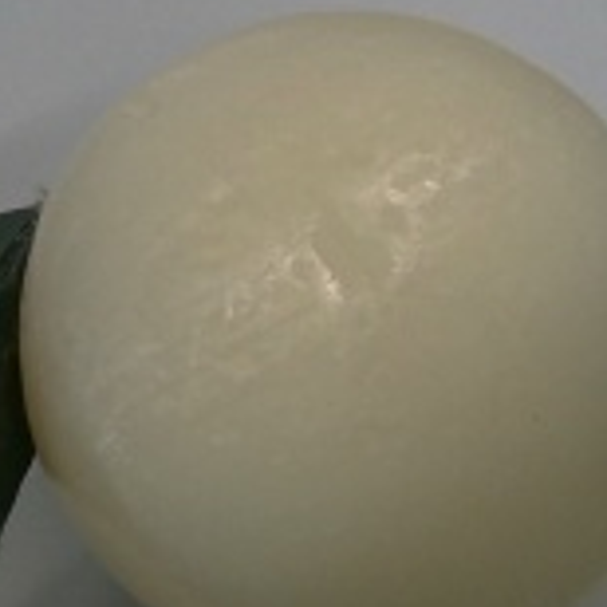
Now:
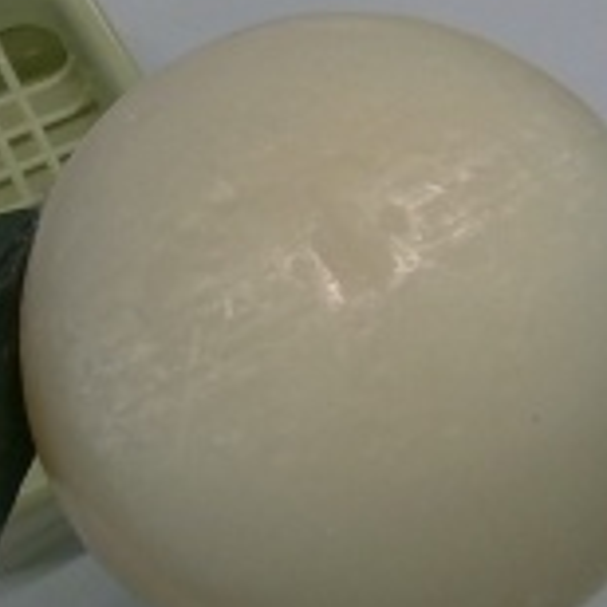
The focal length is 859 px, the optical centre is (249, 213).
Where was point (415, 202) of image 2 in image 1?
moved
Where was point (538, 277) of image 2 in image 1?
moved
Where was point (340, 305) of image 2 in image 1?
moved
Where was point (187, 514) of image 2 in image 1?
moved
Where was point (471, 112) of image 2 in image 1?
moved
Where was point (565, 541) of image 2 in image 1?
moved
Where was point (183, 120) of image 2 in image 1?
moved
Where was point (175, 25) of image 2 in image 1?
out of view
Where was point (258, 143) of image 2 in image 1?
moved
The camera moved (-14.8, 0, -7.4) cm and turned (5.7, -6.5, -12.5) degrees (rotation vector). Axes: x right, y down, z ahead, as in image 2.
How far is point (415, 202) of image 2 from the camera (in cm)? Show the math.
Match in image 1: it moved, so can't triangulate
Estimated depth: about 7.3 cm
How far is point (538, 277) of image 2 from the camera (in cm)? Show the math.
Match in image 1: it moved, so can't triangulate
Estimated depth: about 7.1 cm
